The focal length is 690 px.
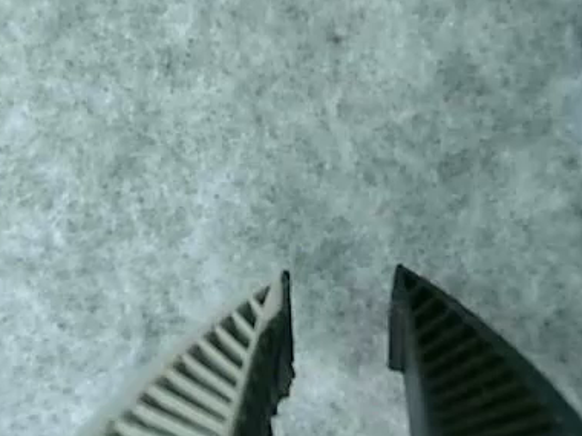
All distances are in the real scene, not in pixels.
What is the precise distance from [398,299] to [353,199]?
21 mm

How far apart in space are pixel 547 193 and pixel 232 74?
60 millimetres

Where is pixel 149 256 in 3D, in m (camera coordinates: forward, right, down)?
(0.134, -0.026, 0.007)

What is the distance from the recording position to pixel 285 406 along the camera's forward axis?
0.133 meters

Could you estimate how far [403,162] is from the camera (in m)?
0.121

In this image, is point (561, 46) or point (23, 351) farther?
point (23, 351)

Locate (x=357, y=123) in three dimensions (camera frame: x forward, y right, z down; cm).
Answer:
(12.1, 1.2, -1.7)

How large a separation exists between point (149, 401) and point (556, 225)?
0.240 ft

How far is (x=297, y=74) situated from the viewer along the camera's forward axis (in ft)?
0.400

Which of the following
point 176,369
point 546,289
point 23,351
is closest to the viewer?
point 176,369

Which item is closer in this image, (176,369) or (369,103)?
(176,369)

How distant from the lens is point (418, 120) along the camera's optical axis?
0.391 feet

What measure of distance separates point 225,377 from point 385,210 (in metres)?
0.042

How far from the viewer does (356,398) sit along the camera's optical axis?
0.131m

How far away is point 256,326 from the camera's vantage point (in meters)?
0.107

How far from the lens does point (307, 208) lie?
0.414 ft

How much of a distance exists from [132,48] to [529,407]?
90 millimetres

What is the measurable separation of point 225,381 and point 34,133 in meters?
0.064

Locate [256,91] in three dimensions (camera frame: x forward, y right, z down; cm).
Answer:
(12.4, -0.6, -2.3)

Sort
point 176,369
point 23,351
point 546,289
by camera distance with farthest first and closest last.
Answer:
point 23,351 > point 546,289 > point 176,369

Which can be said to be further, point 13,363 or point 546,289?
point 13,363

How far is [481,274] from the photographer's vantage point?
0.401 feet

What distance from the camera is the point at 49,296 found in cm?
13.9
